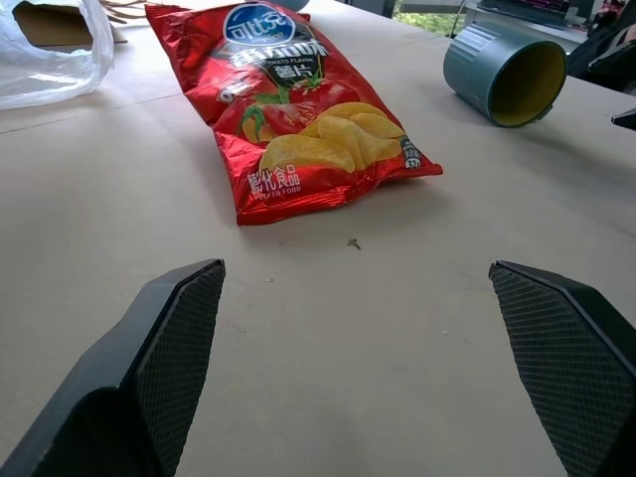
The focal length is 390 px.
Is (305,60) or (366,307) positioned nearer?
(366,307)

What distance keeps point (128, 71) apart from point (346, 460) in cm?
38.9

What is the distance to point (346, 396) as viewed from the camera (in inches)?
5.88

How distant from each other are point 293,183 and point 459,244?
101mm

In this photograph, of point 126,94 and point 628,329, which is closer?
point 628,329

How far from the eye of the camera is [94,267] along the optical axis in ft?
0.608

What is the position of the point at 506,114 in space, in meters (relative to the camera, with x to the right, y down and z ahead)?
(0.181, -0.120, 0.372)

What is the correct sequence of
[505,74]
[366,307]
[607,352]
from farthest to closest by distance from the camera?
1. [505,74]
2. [366,307]
3. [607,352]

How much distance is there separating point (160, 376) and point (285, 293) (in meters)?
0.121

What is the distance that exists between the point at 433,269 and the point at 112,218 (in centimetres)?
17.5

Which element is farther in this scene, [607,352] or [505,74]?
[505,74]

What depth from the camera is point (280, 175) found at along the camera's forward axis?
0.220m

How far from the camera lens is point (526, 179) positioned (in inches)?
11.72

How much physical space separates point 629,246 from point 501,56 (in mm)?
191

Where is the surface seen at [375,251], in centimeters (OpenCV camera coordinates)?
(3.1, 0.7, 21.4)

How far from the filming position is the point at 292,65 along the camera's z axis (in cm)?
26.7

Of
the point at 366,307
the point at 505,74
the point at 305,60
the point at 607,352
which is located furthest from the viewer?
the point at 505,74

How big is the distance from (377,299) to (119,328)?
5.39 inches

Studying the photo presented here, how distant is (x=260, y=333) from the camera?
0.546 ft

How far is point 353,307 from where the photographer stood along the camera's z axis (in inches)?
7.19

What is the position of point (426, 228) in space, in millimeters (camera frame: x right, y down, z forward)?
(65, -7, 233)

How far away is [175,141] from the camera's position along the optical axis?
28.0cm

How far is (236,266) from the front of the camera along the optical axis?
196 millimetres
